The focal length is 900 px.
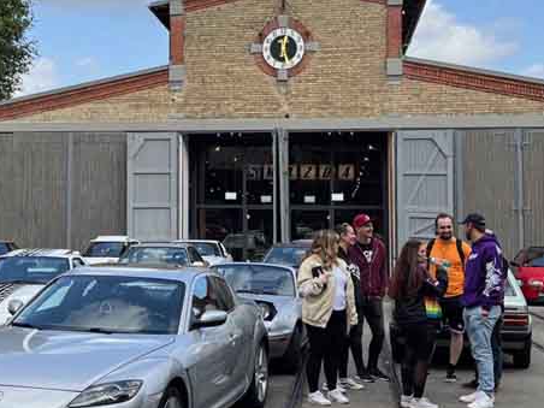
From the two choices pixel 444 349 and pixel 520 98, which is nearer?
pixel 444 349

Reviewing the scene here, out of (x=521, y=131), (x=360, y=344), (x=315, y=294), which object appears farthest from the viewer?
(x=521, y=131)

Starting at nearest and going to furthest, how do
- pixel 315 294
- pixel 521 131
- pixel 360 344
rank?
pixel 315 294 → pixel 360 344 → pixel 521 131

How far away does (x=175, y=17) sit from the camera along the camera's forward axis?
2606 cm

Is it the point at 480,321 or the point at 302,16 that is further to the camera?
the point at 302,16

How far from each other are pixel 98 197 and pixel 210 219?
364 centimetres

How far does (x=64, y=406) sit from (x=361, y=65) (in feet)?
70.1

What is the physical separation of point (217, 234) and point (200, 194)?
1336 mm

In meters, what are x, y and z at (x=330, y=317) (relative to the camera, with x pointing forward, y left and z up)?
(8.36, -0.53, -1.04)

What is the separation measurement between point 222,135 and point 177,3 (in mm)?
4106

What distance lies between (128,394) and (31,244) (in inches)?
834

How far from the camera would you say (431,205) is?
82.7 feet

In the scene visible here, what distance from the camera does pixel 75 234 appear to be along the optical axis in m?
25.7

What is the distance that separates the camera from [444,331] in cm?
1063

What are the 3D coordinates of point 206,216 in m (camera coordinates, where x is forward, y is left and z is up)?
(27.41, 2.02, -0.37)

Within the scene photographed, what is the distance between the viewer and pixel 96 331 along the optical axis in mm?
6578

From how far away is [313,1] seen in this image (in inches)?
1016

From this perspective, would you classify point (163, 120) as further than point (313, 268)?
Yes

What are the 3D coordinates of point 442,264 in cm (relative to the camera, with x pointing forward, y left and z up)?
(874, -160, -57)

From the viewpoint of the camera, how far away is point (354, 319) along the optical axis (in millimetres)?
9119

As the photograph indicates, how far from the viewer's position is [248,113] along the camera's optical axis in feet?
84.8

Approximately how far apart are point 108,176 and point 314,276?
18.1 metres

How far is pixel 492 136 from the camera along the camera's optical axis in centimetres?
2511
